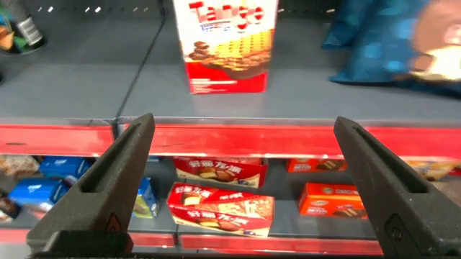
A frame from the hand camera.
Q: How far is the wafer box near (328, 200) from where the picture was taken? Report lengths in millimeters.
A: Relative to the camera, the wafer box near (328, 200) sits at a depth of 532 mm.
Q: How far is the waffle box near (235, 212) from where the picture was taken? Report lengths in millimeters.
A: Relative to the camera, the waffle box near (235, 212) sits at a depth of 496 mm.
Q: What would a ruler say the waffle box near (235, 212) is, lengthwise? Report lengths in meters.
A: The true length of the waffle box near (235, 212), not its pixel size, is 0.229 m.
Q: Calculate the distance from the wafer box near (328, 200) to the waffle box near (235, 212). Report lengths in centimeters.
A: The 3D distance between the wafer box near (328, 200) and the waffle box near (235, 212) comes to 21.5 cm.
